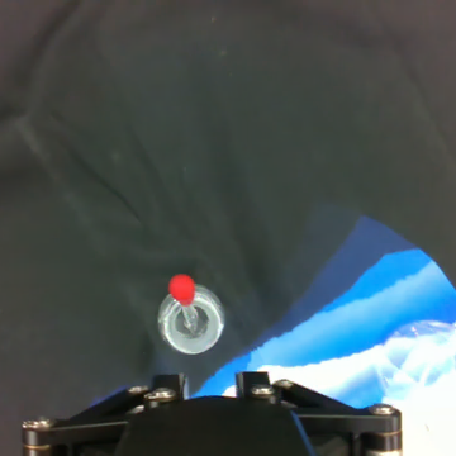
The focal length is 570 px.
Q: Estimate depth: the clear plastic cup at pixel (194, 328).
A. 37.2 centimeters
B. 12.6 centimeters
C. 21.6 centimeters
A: A. 37.2 centimeters
